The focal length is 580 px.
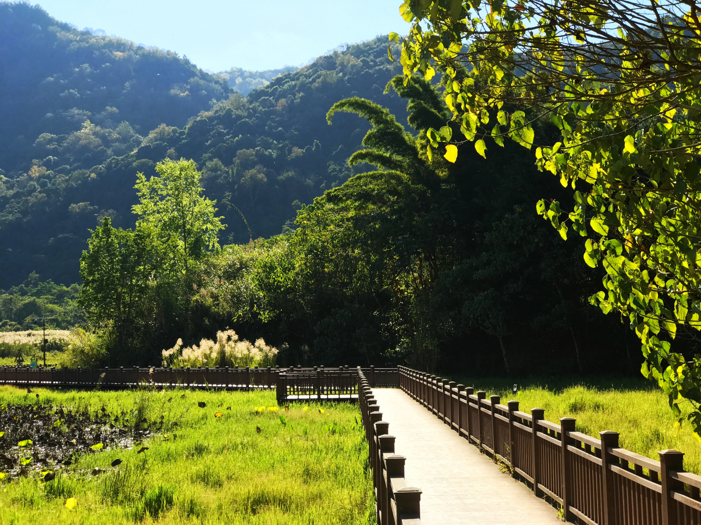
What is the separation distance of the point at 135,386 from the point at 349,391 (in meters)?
13.9

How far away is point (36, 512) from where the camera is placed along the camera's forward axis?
8148mm

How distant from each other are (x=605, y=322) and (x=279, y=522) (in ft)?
81.7

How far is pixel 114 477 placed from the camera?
10.0m

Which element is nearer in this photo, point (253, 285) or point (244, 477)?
point (244, 477)

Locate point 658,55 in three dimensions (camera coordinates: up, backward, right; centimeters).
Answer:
(132, -369, 196)

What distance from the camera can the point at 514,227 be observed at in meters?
26.5

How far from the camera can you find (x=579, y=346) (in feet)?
94.8

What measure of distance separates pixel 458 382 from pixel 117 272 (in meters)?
28.0

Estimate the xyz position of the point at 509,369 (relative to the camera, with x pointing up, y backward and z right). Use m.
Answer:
(-5.48, -29.53, 8.09)

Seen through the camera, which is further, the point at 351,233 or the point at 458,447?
the point at 351,233

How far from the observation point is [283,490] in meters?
8.54

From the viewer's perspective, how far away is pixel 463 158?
30.3 meters

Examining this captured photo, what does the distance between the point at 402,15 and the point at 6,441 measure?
15.8 meters

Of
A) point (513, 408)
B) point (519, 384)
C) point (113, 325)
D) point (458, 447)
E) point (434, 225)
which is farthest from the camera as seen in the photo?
point (113, 325)

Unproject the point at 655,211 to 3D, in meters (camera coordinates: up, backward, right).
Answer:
(0.36, -4.12, 2.17)

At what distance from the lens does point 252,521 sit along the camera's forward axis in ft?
24.0

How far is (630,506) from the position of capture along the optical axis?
5113mm

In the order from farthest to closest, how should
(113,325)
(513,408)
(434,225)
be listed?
(113,325)
(434,225)
(513,408)

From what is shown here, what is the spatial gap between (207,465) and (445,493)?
496 cm

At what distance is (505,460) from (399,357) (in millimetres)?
24497

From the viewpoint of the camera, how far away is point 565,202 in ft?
88.6

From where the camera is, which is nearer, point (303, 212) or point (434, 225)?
point (434, 225)
